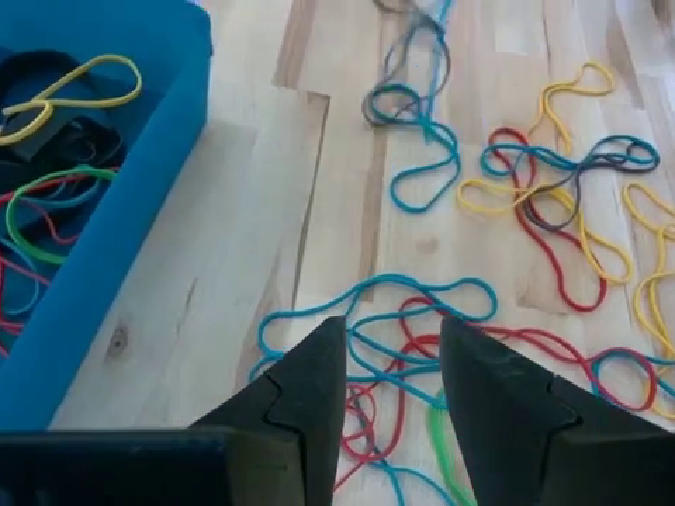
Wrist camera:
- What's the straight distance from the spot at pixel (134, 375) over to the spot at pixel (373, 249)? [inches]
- roughly 6 inches
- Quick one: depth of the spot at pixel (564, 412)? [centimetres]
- Maybe 6 centimetres.
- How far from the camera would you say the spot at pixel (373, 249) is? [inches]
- That's 11 inches.
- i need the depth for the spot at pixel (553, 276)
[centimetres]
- The spot at pixel (553, 276) sits about 28 centimetres away.
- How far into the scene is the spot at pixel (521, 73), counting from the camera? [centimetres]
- Roughly 37 centimetres from the viewpoint.
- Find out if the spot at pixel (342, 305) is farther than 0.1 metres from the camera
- yes
